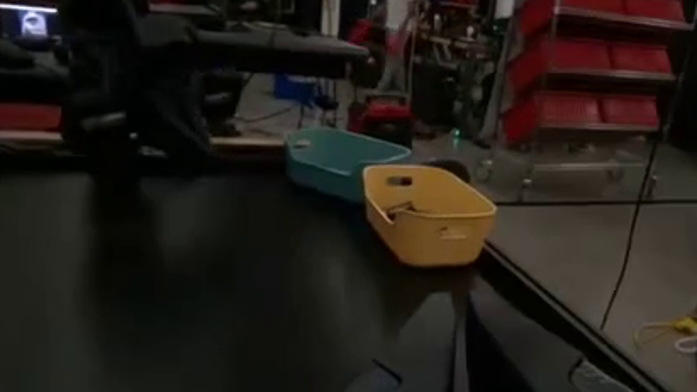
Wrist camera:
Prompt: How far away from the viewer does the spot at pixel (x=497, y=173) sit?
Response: The depth is 150.4in.

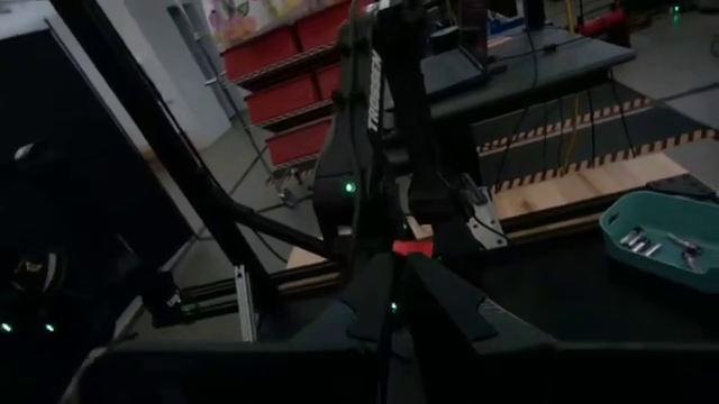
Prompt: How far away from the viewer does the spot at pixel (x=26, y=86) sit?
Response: The depth is 82.2in.

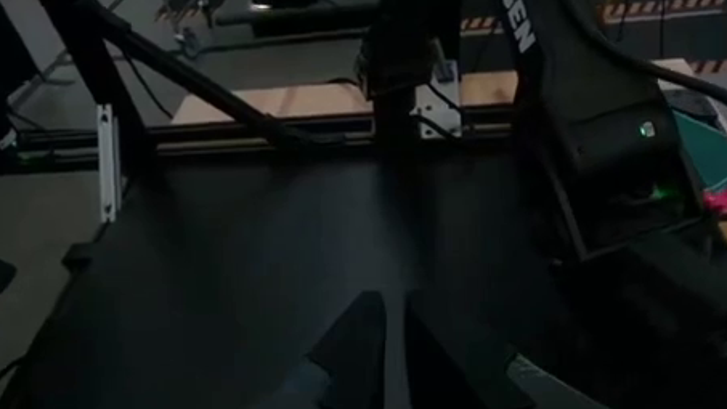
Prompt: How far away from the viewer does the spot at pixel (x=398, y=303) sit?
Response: The depth is 20.1in.

